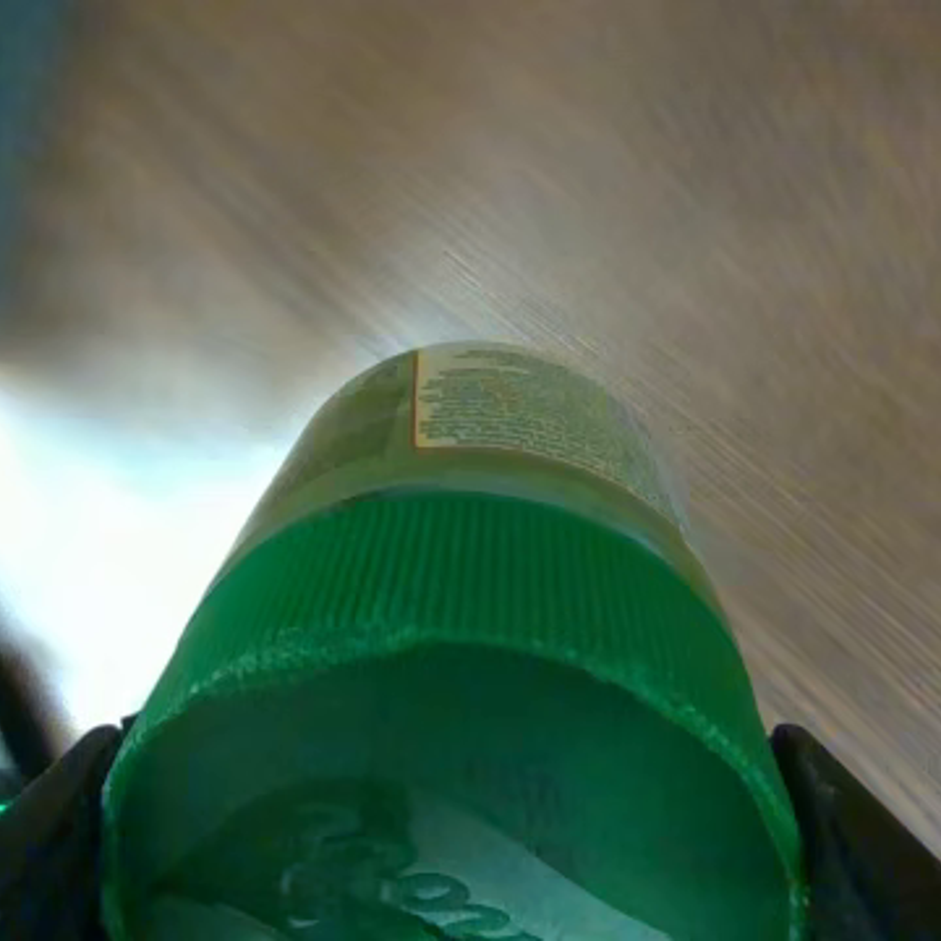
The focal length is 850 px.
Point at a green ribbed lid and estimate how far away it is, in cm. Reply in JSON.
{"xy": [448, 644], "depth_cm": 6.6}
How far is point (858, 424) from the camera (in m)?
0.20
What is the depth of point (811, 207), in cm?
20.7
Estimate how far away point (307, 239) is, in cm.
32.1
